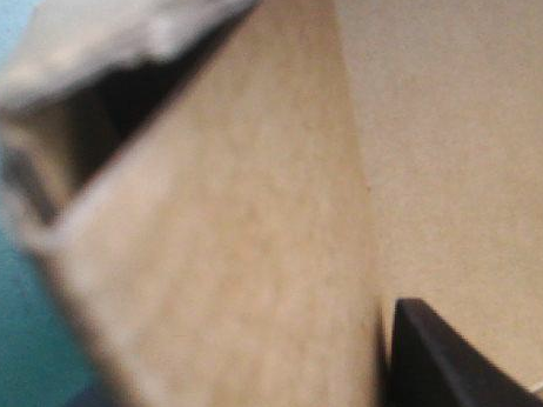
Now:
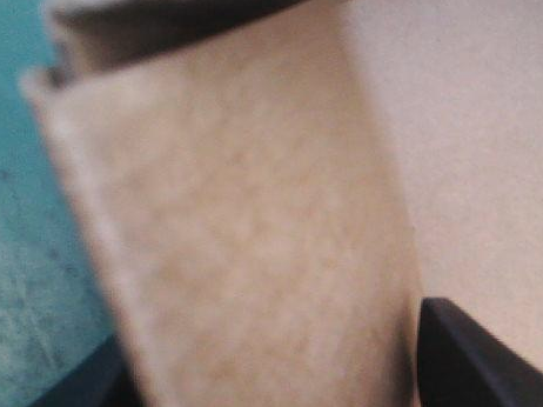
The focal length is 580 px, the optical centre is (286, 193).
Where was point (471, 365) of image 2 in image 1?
on the gripper
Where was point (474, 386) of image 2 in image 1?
on the gripper
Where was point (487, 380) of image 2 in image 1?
on the gripper
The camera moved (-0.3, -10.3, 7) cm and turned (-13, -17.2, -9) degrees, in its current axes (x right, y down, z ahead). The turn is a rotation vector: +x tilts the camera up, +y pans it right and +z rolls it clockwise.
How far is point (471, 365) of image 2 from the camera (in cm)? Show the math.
Same point in image 1: it moves with the camera, so can't triangulate
Estimated depth ≈ 8.9 cm
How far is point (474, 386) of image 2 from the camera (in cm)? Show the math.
Same point in image 1: it moves with the camera, so can't triangulate
Estimated depth ≈ 8.8 cm
